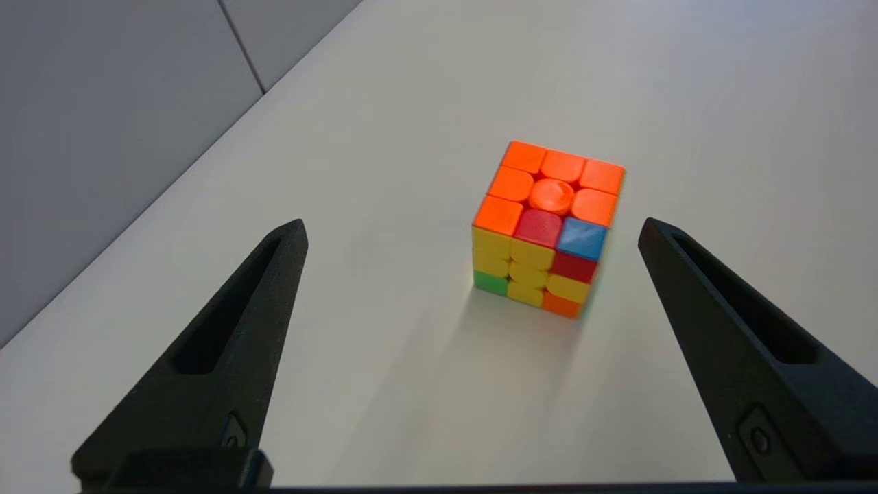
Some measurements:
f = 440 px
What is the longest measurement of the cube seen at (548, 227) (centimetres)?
7.7 centimetres
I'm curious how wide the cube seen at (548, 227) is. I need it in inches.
2.2 inches
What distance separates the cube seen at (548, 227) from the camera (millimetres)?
189 millimetres
